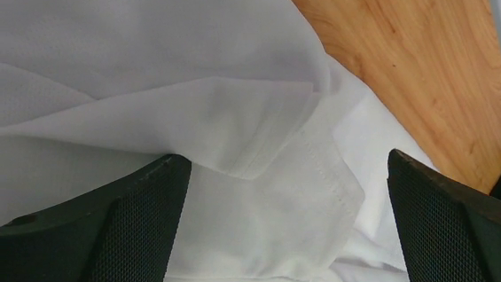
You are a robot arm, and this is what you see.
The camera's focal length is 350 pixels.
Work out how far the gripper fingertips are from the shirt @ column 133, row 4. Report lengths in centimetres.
8.4
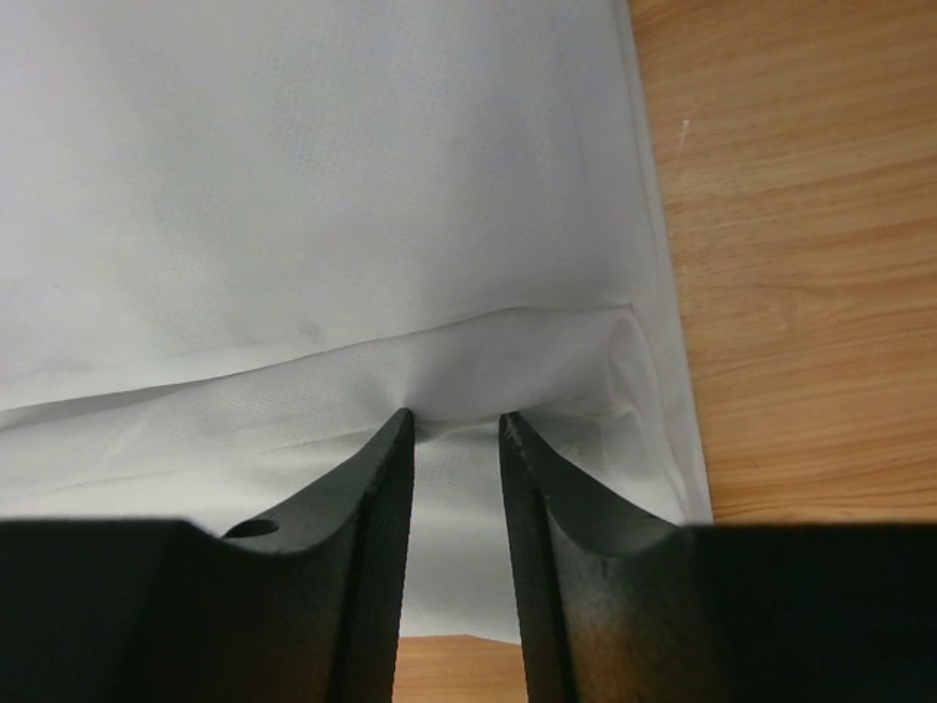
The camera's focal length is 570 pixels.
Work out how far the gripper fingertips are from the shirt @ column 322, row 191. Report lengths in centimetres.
6.7
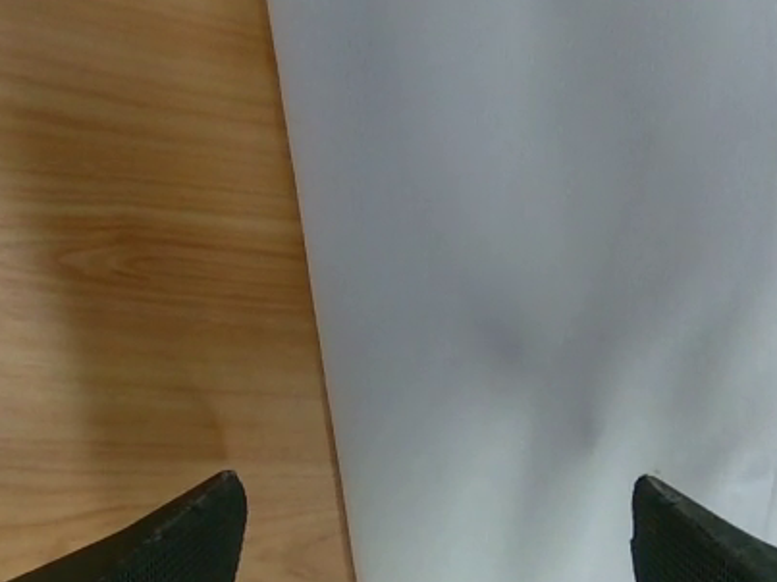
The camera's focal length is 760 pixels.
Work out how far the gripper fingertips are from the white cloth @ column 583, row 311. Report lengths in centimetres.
5.4
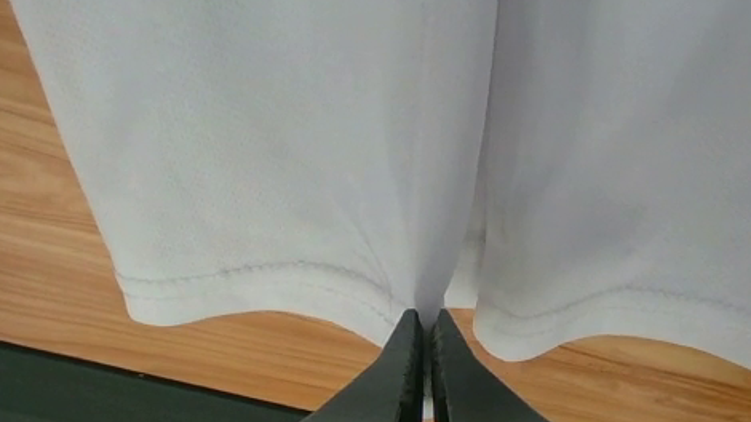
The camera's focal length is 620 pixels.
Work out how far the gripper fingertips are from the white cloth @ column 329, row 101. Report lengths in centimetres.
5.9
